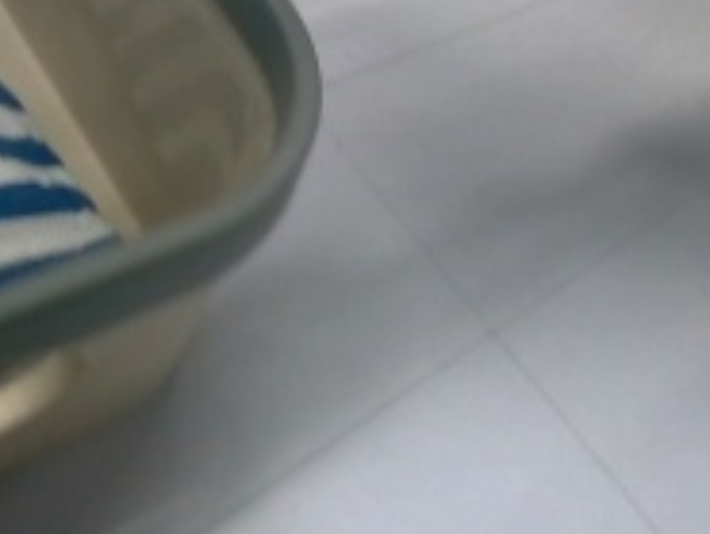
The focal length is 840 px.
From the camera's point of view, is the spot at [450, 366] or the spot at [47, 324] farther away?
Looks like the spot at [450, 366].
Going by depth from the camera, is the spot at [9, 528] the nearer one relative to the spot at [708, 493]? Write 1 for yes and 0 for no.
1
In this picture, how far from the camera is the spot at [527, 347]?
235 millimeters.
Determine whether the spot at [393, 232] is located at a distance greater than 480 millimeters from the camera. Write 1 for yes and 0 for no.
0
depth of the spot at [558, 109]
About 293 millimeters from the camera.
